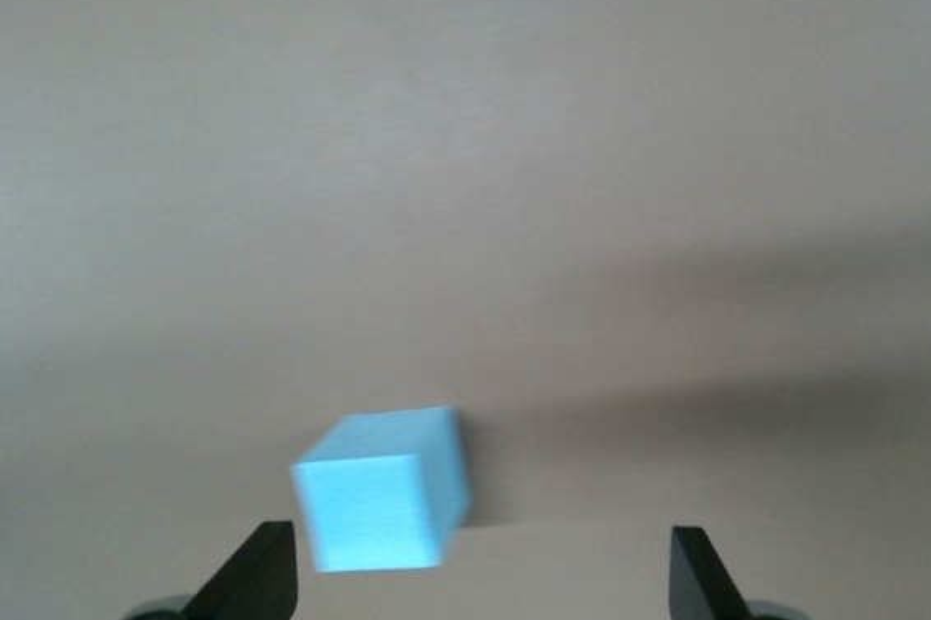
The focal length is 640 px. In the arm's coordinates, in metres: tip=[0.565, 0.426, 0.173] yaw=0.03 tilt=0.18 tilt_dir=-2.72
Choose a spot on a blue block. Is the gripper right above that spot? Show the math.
Blue block: at (382, 489)
Going straight down, the gripper lands at: (562, 359)
Offset right in the image ~ -0.075 m
Offset up in the image ~ -0.046 m
Image right, in the arm's axes = (cos(yaw), sin(yaw)) = (cos(0.03), sin(0.03)) = (1.000, 0.030)
Image up, in the arm's axes = (-sin(yaw), cos(yaw)) = (-0.030, 1.000)
Move = offset right * image right + offset up * image up = -0.075 * (1.000, 0.030) + (-0.046) * (-0.030, 1.000) = (-0.074, -0.048) m
New position = tip + move = (0.565, 0.426) + (-0.074, -0.048) = (0.491, 0.378) m
Length of the move = sqrt((-0.074)**2 + (-0.048)**2) = 0.088 m
Lined up (within 0.02 m)? 0.088 >= 0.02, so no
